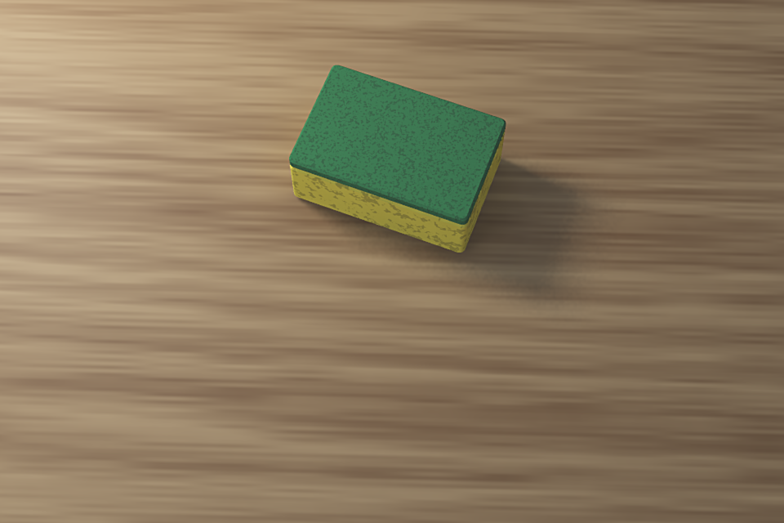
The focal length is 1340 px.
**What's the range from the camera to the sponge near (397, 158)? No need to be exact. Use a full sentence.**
The camera sees the sponge near (397, 158) at a depth of 61cm.

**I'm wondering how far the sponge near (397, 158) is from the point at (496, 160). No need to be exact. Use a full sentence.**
The segment joining the point at (496, 160) and the sponge near (397, 158) has a length of 5cm.

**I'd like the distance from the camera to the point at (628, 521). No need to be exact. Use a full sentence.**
The depth of the point at (628, 521) is 58cm.

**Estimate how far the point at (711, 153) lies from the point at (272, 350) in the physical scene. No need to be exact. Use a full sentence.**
From the point at (272, 350) to the point at (711, 153) it is 24cm.

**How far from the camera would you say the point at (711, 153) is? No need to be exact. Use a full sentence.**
The camera's distance to the point at (711, 153) comes out to 66cm.

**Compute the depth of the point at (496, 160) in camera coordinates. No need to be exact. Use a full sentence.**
The depth at the point at (496, 160) is 63cm.

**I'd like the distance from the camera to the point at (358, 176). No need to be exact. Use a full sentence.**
Seen from the camera, the point at (358, 176) lies at a depth of 61cm.

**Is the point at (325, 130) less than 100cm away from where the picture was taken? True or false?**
true

